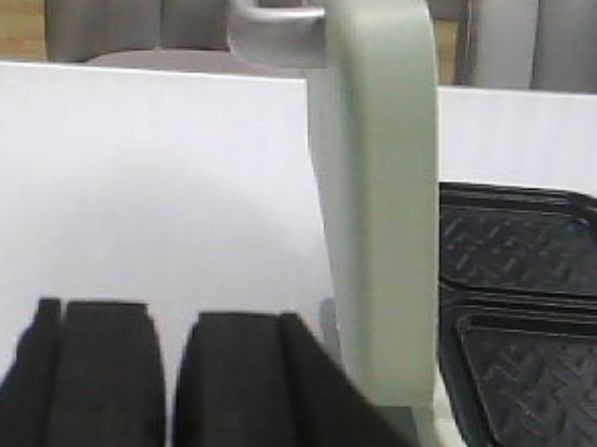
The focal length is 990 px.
1. Which would the camera see as farther away: the spot at pixel 272,126 or the spot at pixel 474,33?
The spot at pixel 474,33.
2. Estimate the distance that separates the spot at pixel 207,363 and the spot at pixel 474,33. Measure in cm.
124.1 cm.
3. What's the range from the camera to the spot at pixel 207,363 in cm?
10.5 cm.
4. between the spot at pixel 126,427 and the spot at pixel 553,427 which is further from camera
The spot at pixel 553,427.
5. Tell me the distance between the camera and the spot at pixel 569,251. Measure in cm.
58.0 cm.
6. Report the depth value at the spot at pixel 535,403. Measure in cm.
46.2 cm.
